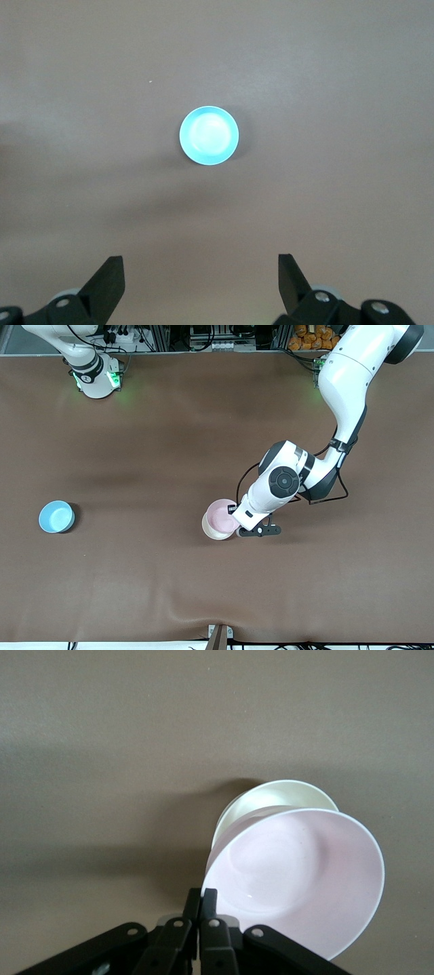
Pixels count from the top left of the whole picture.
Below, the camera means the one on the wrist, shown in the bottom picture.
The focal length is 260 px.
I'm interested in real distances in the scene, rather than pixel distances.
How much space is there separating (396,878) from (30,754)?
0.384 meters

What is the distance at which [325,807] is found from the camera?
0.818 ft

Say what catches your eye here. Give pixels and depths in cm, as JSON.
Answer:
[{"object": "glossy pale pink bowl", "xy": [298, 883], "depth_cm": 20.7}]

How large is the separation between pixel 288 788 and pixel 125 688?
0.521 feet

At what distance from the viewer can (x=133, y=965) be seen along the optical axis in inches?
4.25

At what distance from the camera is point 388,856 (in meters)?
0.291

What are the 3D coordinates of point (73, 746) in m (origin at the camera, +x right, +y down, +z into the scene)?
(-0.116, -0.056, 0.208)

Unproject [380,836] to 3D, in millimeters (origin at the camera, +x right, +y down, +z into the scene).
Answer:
(175, 24, 283)

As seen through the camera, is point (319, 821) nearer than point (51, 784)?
Yes

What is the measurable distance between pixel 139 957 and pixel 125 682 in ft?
0.641

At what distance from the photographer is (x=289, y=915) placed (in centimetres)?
20.5

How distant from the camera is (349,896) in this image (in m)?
0.182

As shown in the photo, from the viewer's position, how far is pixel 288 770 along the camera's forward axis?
0.810 ft

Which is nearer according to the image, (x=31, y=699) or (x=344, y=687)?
(x=31, y=699)

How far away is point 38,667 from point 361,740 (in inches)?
11.05

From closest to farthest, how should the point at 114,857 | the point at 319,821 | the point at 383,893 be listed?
the point at 319,821, the point at 114,857, the point at 383,893

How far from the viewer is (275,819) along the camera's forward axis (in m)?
0.194

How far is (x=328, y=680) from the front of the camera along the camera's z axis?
0.773ft
